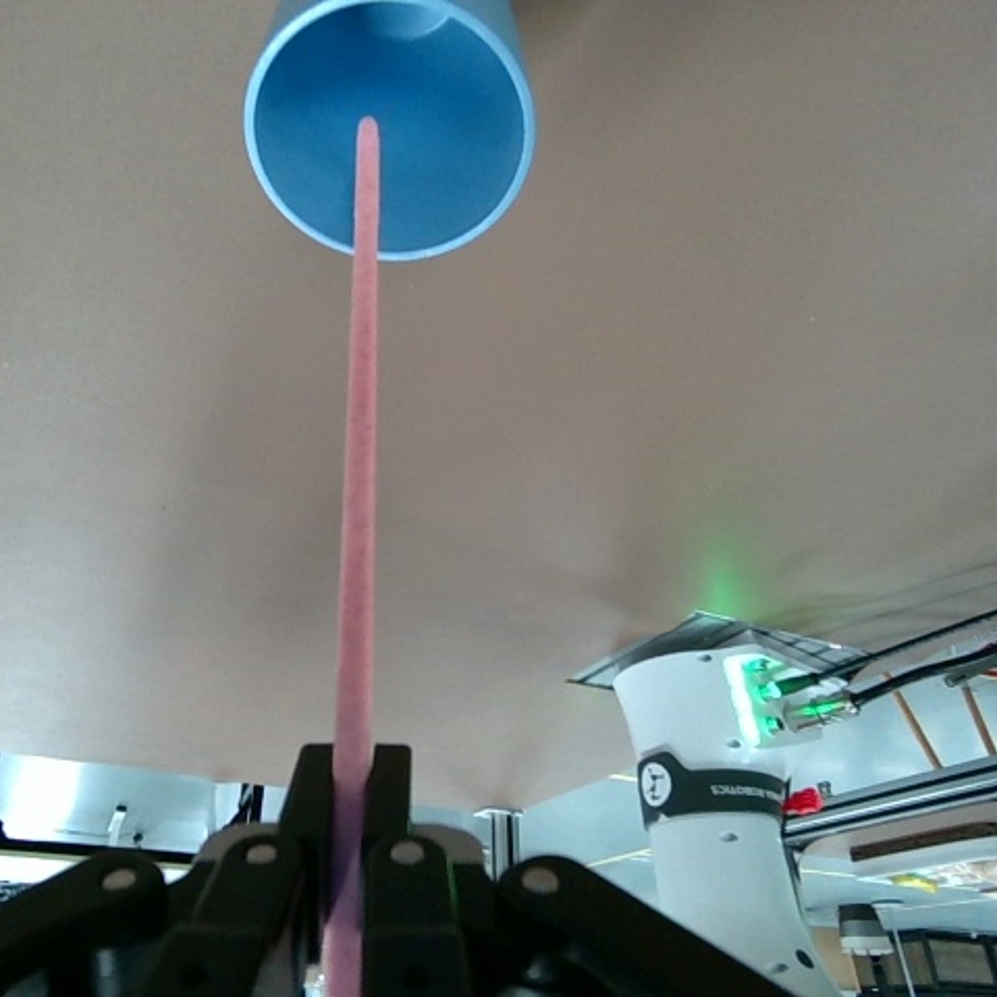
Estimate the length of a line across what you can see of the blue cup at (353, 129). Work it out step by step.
Physical size ≈ 7.5 cm
Endpoints: (246, 129), (534, 129)
Size in pixels = 534 - 246 = 288 px
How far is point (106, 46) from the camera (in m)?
0.298
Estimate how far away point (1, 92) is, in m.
0.314
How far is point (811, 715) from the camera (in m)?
0.713
